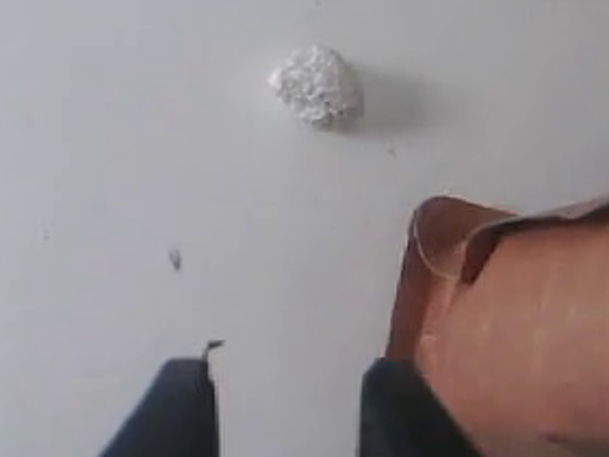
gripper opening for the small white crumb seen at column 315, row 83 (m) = 0.021
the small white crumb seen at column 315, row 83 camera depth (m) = 0.241
